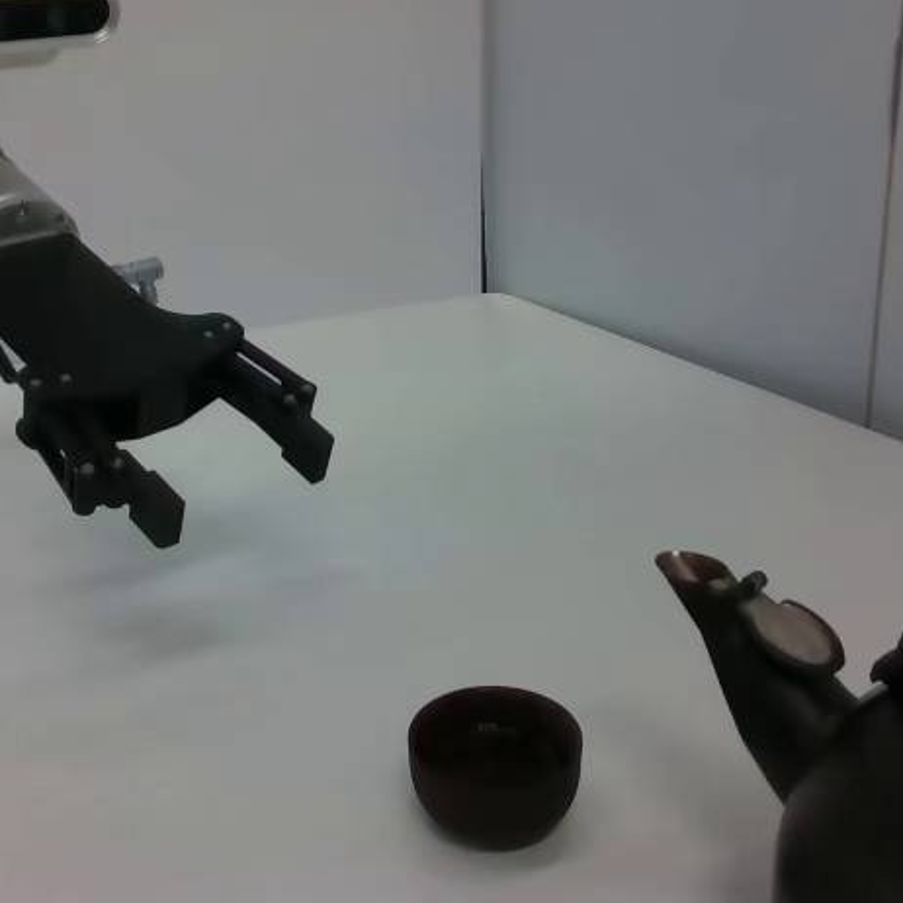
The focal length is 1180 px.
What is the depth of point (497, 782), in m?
0.361
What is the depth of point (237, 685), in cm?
43.4
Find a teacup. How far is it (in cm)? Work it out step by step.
Pixel: (495, 763)
Endpoints: (411, 769), (579, 769)
Size in pixels = 579 − 411 = 168 px
Real size ≈ 4.8 cm
Distance from the camera = focal length × real size / size in pixels = 1180 × 4.8 / 168 = 33.7 cm
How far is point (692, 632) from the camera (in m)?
0.457
